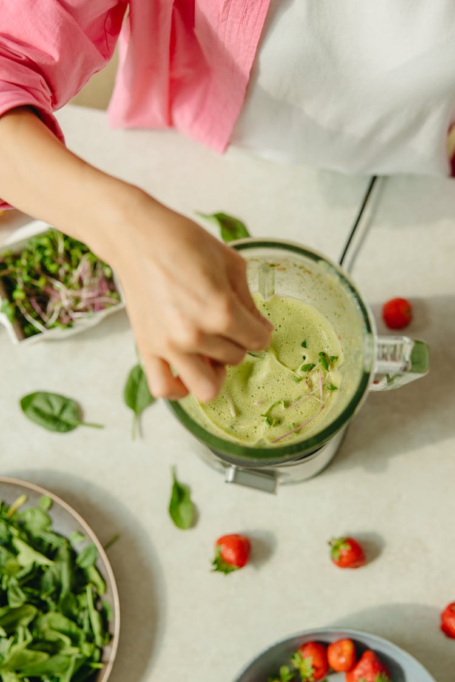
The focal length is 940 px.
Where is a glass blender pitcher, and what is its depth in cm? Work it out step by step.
Position in the image: (355, 365)
Edge pixels: (263, 488), (343, 271)
Size in the image = sqrt((343 - 263)^2 + (488 - 271)^2) = 231 px
Real size ≈ 16.9 cm
Depth = focal length * real size / size in the image = 940 * 16.9 / 231 = 68.8 cm
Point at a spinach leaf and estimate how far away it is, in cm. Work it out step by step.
Position in the image: (53, 411)
Edge pixels: (20, 400), (102, 427)
Size in the image = sqrt((102 - 20)^2 + (427 - 400)^2) = 86 px
Real size ≈ 7.9 cm
Depth = focal length * real size / size in the image = 940 * 7.9 / 86 = 86.3 cm
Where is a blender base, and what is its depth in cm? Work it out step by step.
Position in the image: (275, 471)
Edge pixels: (207, 463), (332, 459)
Size in the image = sqrt((332 - 207)^2 + (463 - 459)^2) = 125 px
Real size ≈ 10.6 cm
Depth = focal length * real size / size in the image = 940 * 10.6 / 125 = 79.7 cm
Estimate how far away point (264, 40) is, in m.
0.714
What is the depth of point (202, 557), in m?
0.834
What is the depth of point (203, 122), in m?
0.858
